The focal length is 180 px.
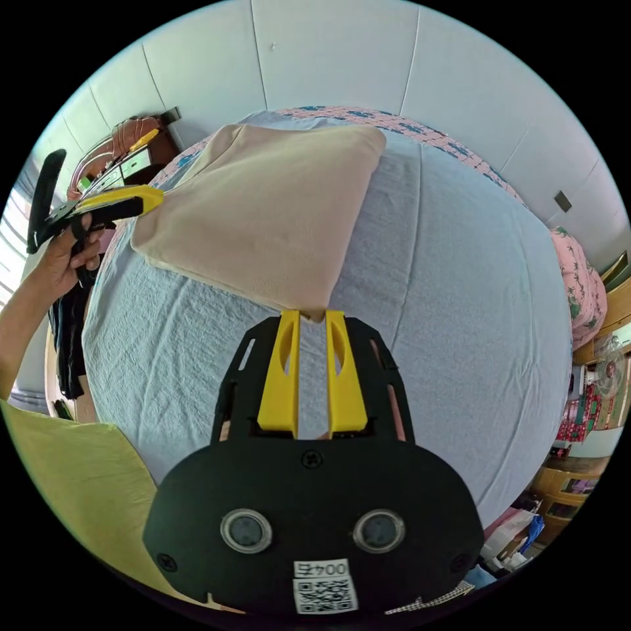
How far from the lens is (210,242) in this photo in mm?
149

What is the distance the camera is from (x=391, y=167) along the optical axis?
0.778 feet

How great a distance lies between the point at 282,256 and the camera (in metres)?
0.145

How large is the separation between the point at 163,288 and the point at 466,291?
0.390 meters

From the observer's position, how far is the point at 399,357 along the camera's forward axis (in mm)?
166

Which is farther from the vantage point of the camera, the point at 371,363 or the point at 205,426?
the point at 205,426

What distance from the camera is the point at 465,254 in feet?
0.637

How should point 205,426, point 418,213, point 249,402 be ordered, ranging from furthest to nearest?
1. point 418,213
2. point 205,426
3. point 249,402

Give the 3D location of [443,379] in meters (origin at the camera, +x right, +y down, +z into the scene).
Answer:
(0.136, 0.062, 0.159)

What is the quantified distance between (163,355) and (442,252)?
370 millimetres

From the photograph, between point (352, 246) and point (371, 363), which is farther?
point (352, 246)

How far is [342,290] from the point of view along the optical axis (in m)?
0.183

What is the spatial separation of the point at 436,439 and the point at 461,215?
328 millimetres

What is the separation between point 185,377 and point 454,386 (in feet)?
0.963

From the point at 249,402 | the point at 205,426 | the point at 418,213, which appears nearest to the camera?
the point at 249,402

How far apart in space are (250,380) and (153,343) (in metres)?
0.202

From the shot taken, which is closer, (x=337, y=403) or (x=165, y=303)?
(x=337, y=403)

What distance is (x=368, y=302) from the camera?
0.180 m

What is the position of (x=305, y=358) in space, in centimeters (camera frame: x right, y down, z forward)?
(-0.9, 3.5, 17.0)

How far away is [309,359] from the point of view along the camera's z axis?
169 mm

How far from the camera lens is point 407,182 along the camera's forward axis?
0.743ft

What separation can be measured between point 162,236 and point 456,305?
1.147 ft

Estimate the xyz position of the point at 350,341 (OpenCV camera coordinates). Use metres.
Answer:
(0.018, 0.011, 0.092)
